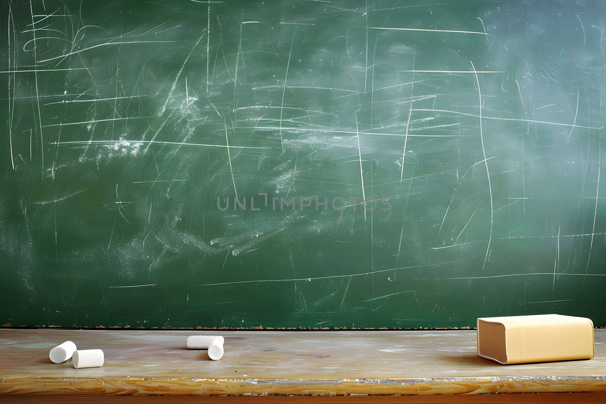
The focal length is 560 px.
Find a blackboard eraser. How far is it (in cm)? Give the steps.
Pixel: (535, 339)
Endpoints: (478, 340), (592, 337)
Size in pixels = √((592 - 478)² + (340 - 337)²) = 114 px
True size ≈ 13.0 cm
Distance from the camera = focal length × true size / size in pixels = 560 × 13.0 / 114 = 63.9 cm
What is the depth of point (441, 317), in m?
0.88
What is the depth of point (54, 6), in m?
0.90
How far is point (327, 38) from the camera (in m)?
0.89
